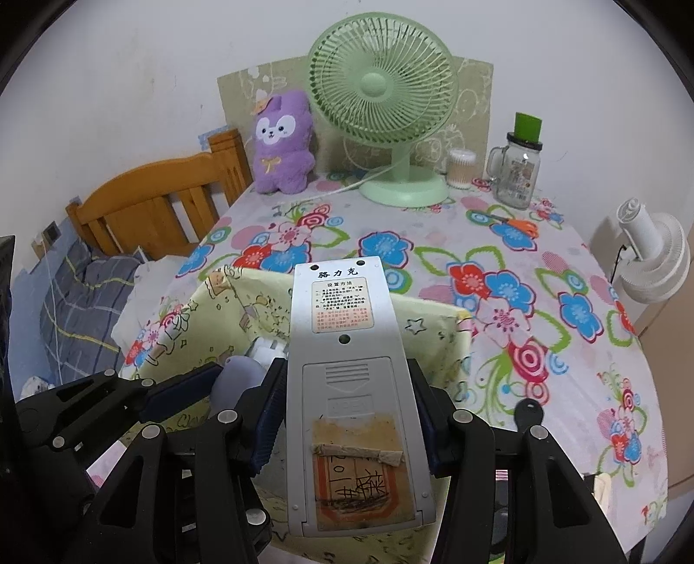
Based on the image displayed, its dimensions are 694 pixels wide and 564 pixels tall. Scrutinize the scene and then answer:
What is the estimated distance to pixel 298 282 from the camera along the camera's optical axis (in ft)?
0.40

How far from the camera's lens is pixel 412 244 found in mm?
358

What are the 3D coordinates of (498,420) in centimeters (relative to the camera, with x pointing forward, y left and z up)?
(18.8, -13.4, -10.8)

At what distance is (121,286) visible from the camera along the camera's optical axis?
0.64 m

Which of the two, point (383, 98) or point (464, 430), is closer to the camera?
point (464, 430)

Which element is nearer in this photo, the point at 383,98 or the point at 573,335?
the point at 573,335

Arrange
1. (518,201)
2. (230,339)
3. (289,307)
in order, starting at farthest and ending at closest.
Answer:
(518,201), (230,339), (289,307)

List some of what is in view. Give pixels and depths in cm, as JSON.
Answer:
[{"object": "remote", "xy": [347, 369], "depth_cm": 9.1}]

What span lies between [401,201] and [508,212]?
0.683 feet

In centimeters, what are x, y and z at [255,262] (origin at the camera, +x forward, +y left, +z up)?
(36.3, 12.7, 5.0)

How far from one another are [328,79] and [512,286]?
1.215 ft

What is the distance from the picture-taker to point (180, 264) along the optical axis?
1.604ft

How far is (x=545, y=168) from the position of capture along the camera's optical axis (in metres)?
0.46

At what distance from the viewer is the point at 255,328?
246 millimetres

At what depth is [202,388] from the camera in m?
0.13

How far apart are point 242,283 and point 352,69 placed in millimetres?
302

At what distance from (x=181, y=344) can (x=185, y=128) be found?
25.09 inches

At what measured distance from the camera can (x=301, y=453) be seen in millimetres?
71
